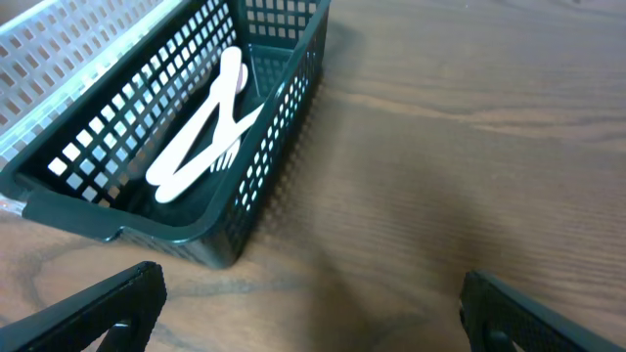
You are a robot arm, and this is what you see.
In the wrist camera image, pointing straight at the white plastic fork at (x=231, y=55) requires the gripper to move up.
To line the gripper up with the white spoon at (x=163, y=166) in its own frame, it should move 0.127 meters to the left and 0.035 meters down.
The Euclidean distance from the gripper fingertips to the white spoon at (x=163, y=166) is 0.220 meters.
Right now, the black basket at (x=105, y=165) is 0.207 meters from the gripper tips.
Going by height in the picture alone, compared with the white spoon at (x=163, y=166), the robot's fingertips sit lower.
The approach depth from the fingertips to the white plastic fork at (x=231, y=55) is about 0.289 meters.
